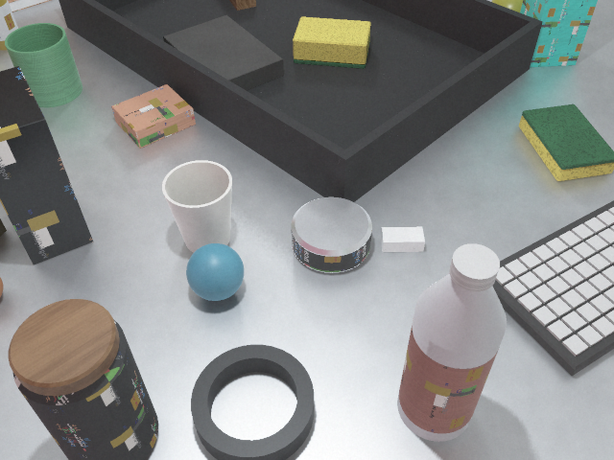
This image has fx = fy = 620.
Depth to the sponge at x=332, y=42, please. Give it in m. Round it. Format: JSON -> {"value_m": 0.88}
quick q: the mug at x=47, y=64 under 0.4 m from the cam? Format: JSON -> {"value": false}
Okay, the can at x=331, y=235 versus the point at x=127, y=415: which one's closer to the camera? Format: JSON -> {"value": "point at x=127, y=415"}
